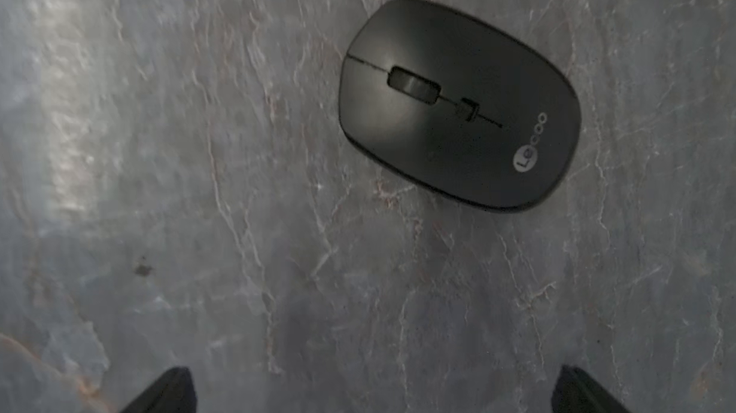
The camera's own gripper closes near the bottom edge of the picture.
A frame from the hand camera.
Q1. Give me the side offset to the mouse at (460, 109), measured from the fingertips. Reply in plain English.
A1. Close to 34 millimetres right.

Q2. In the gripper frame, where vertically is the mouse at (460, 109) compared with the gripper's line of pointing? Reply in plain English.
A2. Just 36 millimetres up.

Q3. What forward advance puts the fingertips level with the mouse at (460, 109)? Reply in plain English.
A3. Roughly 87 millimetres.

